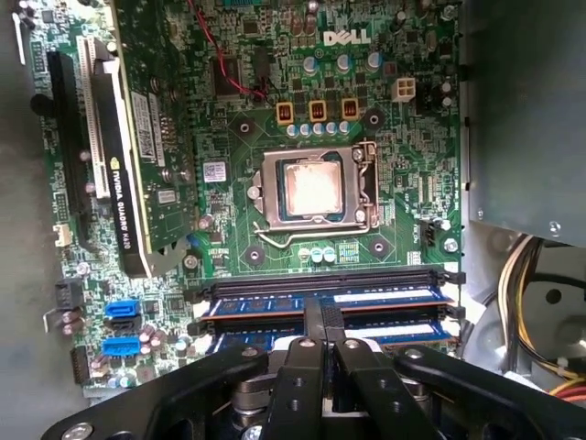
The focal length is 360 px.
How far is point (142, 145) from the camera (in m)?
0.147
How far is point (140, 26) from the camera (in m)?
0.154
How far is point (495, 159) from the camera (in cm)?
19.2
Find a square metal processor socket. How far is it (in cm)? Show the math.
Position in the image: (312, 181)
Opposite edges: (286, 188), (341, 188)
Span in the image = 341 - 286 = 55 px
True span ~ 3.2 cm
Depth = focal length * true span / span in the image = 360 * 3.2 / 55 = 20.9 cm
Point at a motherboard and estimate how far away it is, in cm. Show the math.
Position in the image: (231, 139)
Opposite edges: (52, 198), (459, 193)
Span in the image = sqrt((459 - 52)**2 + (198 - 193)**2) = 407 px
True span ~ 24.4 cm
Depth = focal length * true span / span in the image = 360 * 24.4 / 407 = 21.6 cm
